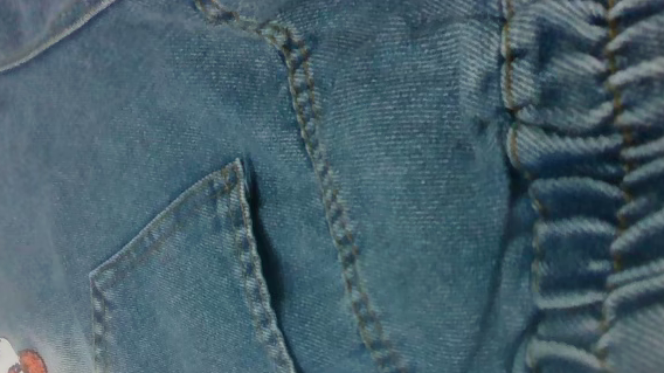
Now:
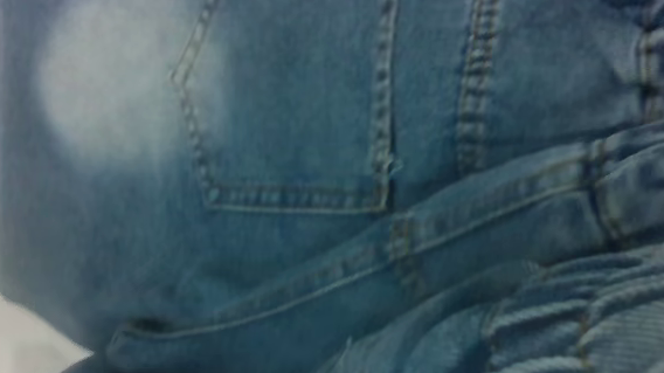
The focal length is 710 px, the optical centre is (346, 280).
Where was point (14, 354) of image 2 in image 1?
out of view
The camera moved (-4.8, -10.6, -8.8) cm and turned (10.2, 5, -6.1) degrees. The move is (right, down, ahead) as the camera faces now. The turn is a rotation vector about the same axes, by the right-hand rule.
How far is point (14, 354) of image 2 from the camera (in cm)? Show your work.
Same point in image 1: out of view, so can't triangulate
Estimated depth ≈ 51.6 cm
